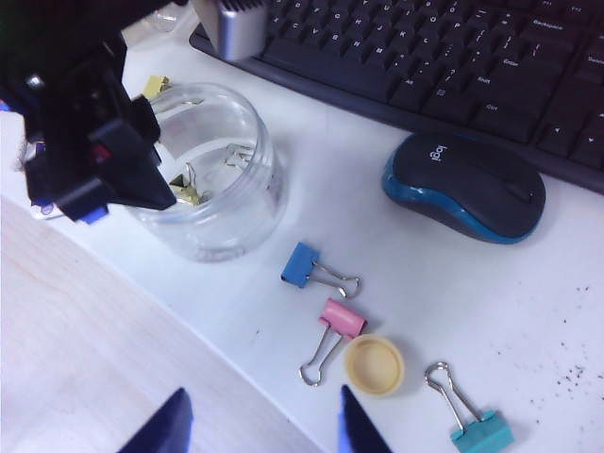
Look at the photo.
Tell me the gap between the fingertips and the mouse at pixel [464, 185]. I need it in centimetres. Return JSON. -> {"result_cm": 19.3}
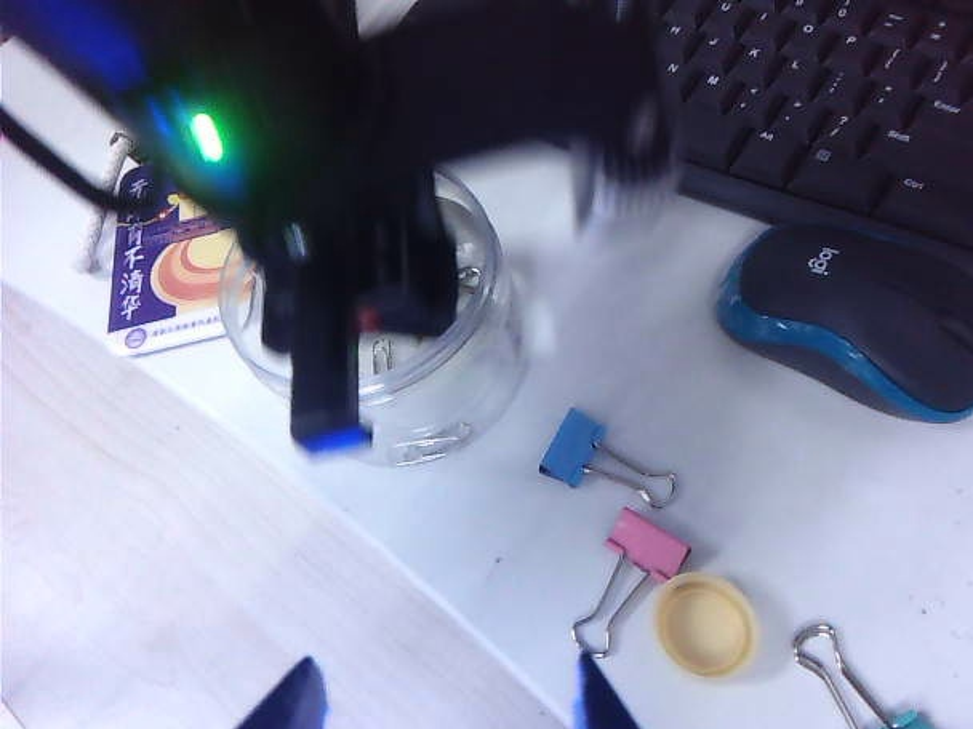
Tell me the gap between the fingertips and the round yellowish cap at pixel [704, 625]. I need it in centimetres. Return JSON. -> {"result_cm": 16.1}
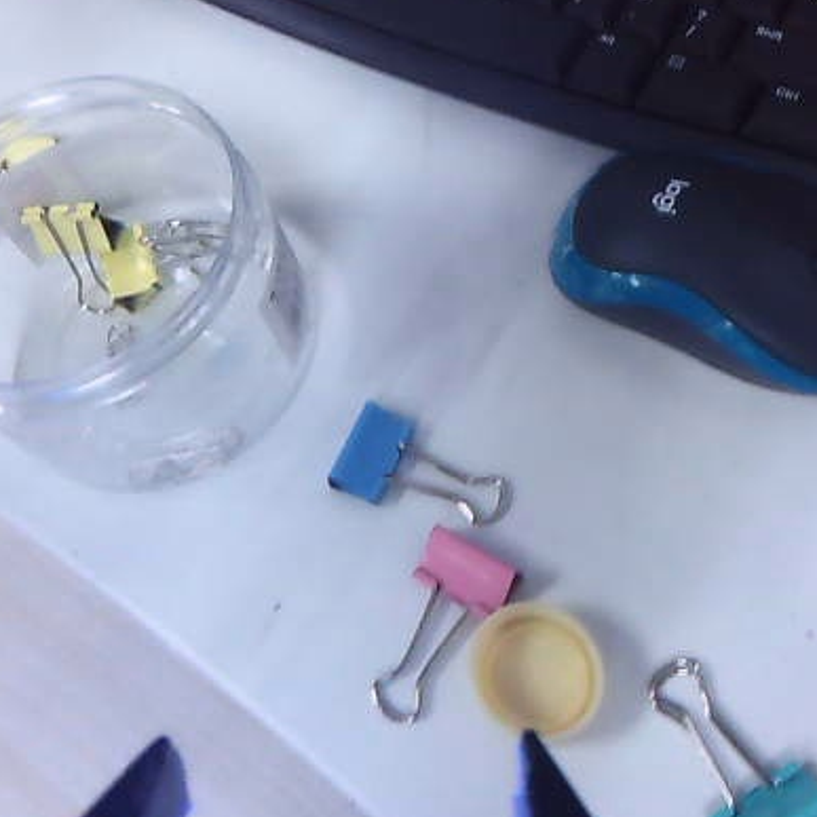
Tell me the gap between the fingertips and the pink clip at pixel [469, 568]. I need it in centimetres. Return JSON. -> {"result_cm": 15.7}
